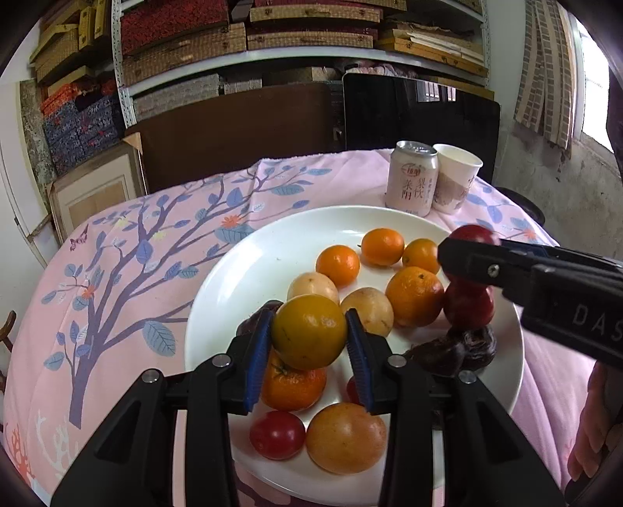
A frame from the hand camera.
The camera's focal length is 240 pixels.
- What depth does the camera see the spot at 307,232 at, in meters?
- Around 0.243 meters.
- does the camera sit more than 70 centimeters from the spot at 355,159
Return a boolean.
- false
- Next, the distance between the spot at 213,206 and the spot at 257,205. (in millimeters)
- My estimate is 66 millimeters.
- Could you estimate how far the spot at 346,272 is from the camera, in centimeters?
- Its depth is about 18.9 centimeters.
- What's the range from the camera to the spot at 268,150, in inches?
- Roughly 36.1 inches.
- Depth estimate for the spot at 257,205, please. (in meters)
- I'd estimate 0.322 meters.
